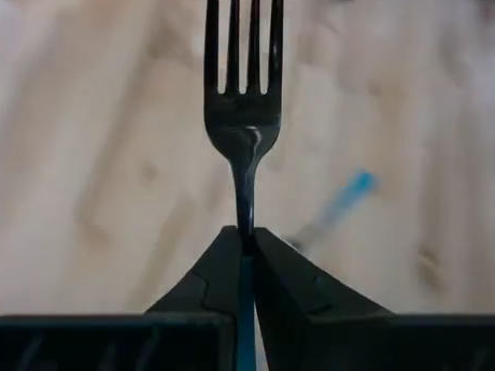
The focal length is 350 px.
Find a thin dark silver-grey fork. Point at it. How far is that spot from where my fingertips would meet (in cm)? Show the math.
Where the fingertips would meet: at (246, 241), depth ≈ 11.0 cm
Thin dark silver-grey fork: at (240, 113), depth ≈ 10.7 cm
Forward = object depth - fingertip depth = 10.7 - 11.0 = -0.3 cm
Right of the fingertips ≈ -0.2 cm
Down from the fingertips ≈ -4.0 cm
Total distance = √(forward² + right² + down²) = √((-0.3)² + (-0.2)² + (-4.0)²) = 4.0 cm
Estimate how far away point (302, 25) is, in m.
0.45
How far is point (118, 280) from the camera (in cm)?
29.6
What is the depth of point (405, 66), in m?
0.46
